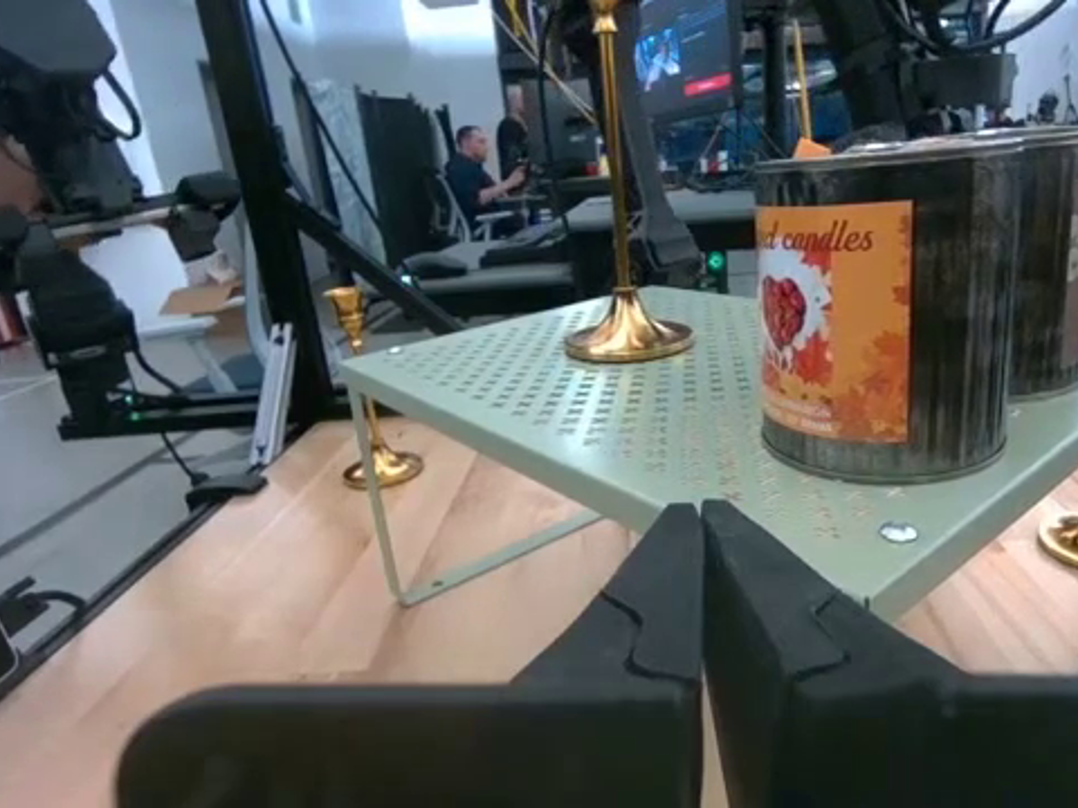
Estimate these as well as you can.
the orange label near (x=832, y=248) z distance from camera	0.191 metres
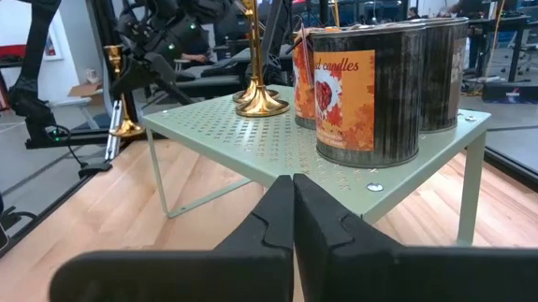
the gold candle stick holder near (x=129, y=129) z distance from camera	0.743 metres
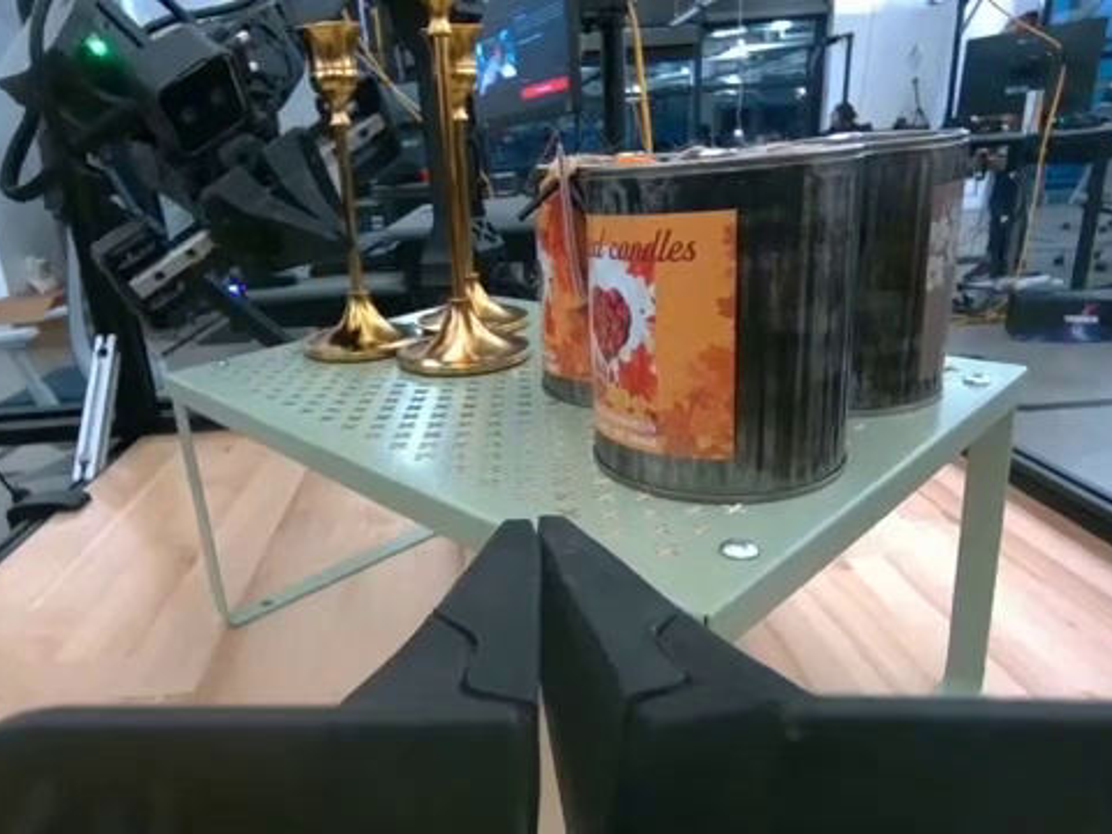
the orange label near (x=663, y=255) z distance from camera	0.171 metres
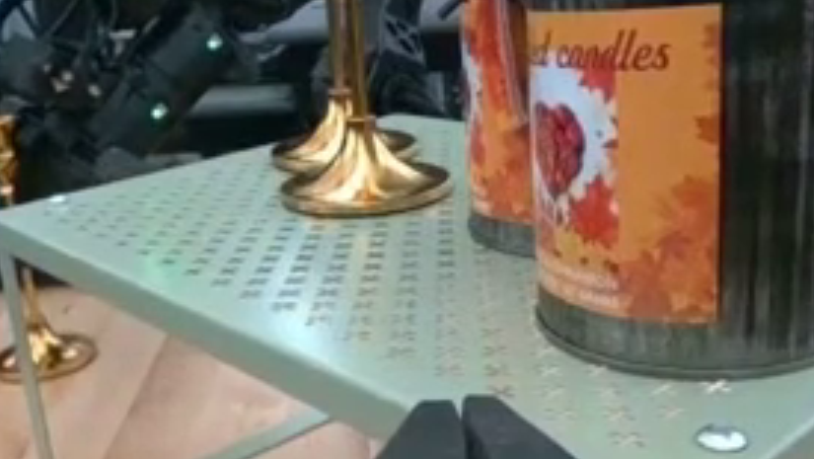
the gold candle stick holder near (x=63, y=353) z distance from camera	0.629 metres
